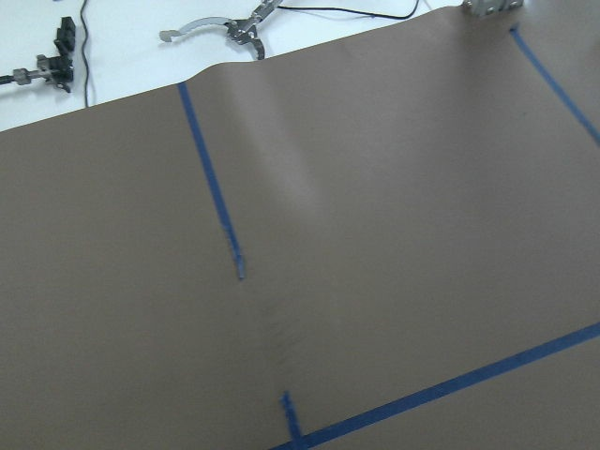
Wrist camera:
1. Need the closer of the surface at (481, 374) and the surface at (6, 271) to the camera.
the surface at (481, 374)
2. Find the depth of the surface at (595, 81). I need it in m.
~0.461m
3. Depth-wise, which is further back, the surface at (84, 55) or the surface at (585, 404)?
the surface at (84, 55)
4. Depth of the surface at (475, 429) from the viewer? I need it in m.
~0.341m
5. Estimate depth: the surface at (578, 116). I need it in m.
~0.445m
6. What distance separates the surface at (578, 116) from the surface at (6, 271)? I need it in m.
~0.593m
